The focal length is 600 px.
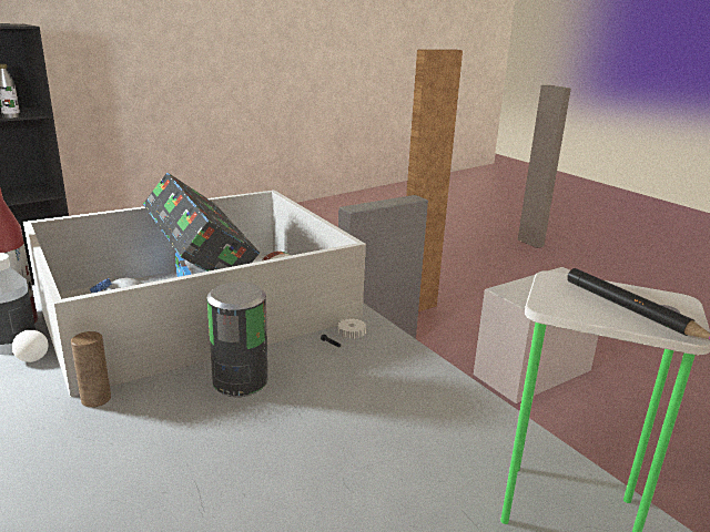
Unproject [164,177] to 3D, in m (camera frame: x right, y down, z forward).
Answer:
(-0.287, -0.133, 0.912)

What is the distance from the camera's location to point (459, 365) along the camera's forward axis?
2.500 m

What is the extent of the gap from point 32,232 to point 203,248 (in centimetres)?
25.1

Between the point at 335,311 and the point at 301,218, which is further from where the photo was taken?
the point at 301,218

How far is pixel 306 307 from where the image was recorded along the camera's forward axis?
0.833 meters

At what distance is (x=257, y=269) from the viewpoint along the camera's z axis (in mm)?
769

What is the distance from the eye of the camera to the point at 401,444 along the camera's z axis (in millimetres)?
640

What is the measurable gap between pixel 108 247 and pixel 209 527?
0.557 m

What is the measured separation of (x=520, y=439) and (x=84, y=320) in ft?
1.567

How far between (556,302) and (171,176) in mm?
629

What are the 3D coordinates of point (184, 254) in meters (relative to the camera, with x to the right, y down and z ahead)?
(-0.224, -0.015, 0.795)

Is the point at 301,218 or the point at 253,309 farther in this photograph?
the point at 301,218

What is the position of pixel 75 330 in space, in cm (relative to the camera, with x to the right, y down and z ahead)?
(-31.0, 7.2, 67.1)

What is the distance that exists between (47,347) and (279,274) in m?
0.303

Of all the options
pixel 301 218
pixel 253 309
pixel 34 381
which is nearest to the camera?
pixel 253 309

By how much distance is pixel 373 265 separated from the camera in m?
2.344

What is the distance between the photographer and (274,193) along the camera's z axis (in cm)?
106.1

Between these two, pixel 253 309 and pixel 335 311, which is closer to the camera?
pixel 253 309

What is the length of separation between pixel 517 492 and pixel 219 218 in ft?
1.757

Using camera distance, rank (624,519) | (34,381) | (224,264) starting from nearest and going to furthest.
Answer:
(624,519) → (34,381) → (224,264)

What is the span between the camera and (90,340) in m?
0.655

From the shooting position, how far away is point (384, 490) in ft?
1.897

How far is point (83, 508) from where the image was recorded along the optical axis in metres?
0.544
